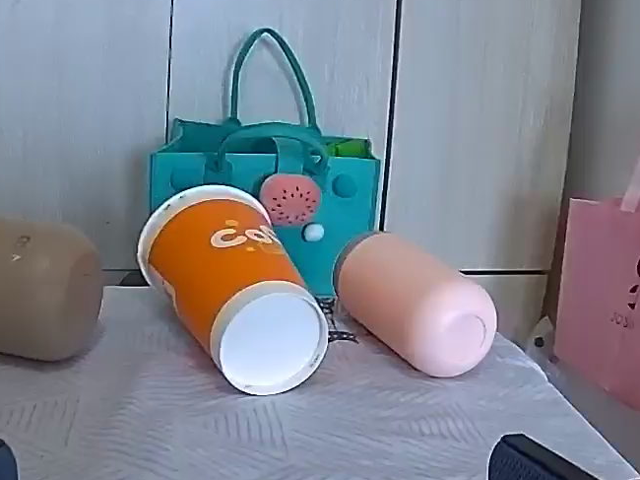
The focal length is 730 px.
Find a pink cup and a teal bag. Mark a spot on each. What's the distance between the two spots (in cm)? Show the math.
Pink cup: pixel (415, 302), depth: about 39.3 cm
Teal bag: pixel (267, 173), depth: about 90.8 cm
Offset across the image: about 15.8 cm
Depth offset = 90.8 - 39.3 = 51.5 cm
Total distance = sqrt(offset across the image^2 + depth offset^2) = sqrt(15.8^2 + 51.5^2) = 53.9 cm
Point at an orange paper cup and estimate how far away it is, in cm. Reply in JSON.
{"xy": [237, 302], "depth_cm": 35.5}
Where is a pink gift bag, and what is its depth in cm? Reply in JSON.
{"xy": [636, 302], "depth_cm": 89.0}
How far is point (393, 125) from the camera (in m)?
1.127
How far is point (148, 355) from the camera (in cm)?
40.2
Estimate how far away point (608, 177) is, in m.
1.108
